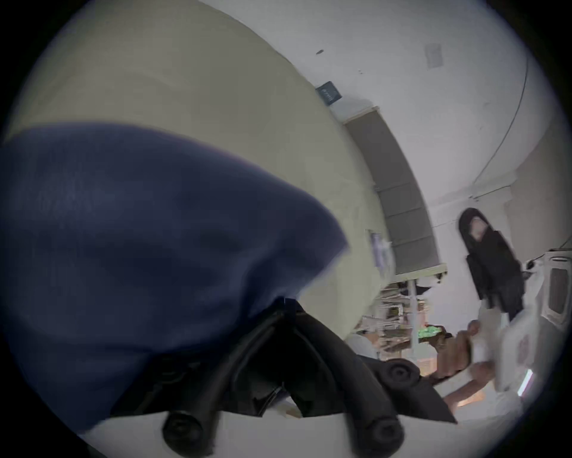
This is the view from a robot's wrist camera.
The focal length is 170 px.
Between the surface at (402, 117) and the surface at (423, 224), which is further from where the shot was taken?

surface at (402, 117)

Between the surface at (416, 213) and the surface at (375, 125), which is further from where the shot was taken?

surface at (375, 125)

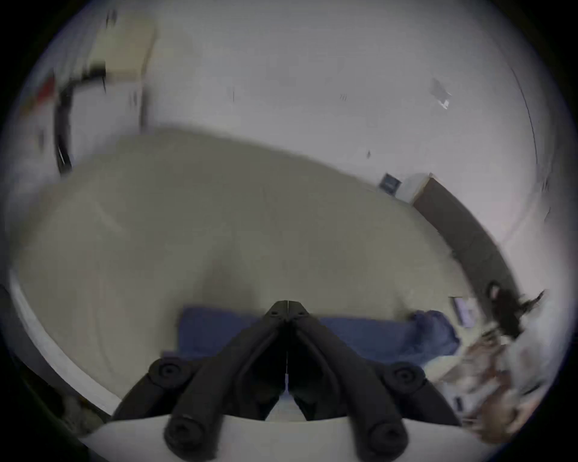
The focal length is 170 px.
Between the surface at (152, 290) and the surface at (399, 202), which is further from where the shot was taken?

surface at (399, 202)

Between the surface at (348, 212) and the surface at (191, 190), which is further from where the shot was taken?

surface at (348, 212)

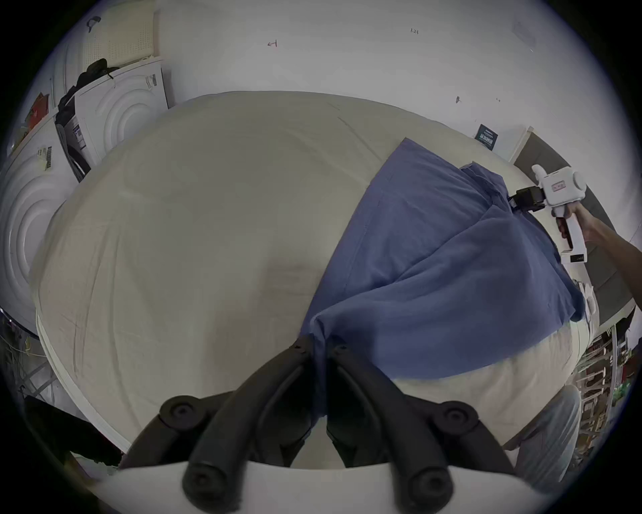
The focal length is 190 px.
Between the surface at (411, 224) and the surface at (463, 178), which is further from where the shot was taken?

surface at (463, 178)

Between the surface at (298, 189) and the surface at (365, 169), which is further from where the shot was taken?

surface at (365, 169)

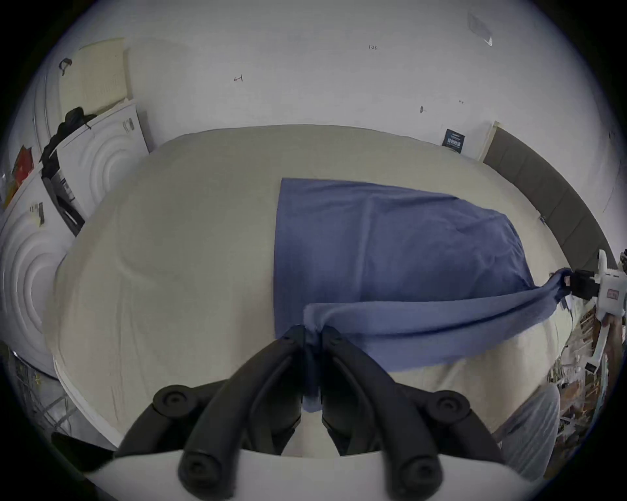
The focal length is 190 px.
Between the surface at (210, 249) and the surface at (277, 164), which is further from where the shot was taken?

surface at (277, 164)

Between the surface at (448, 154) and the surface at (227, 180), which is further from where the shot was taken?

surface at (448, 154)

